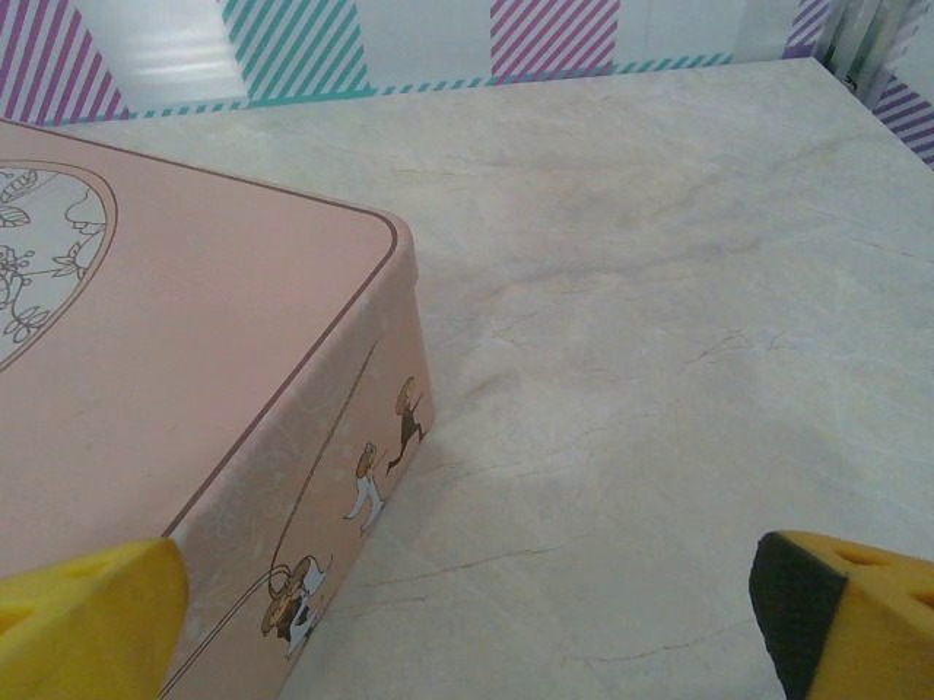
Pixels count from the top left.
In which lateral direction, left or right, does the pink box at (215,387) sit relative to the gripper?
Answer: left
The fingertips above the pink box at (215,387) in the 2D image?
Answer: no
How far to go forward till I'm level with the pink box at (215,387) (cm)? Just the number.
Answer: 3.8
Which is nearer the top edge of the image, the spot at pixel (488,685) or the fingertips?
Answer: the fingertips
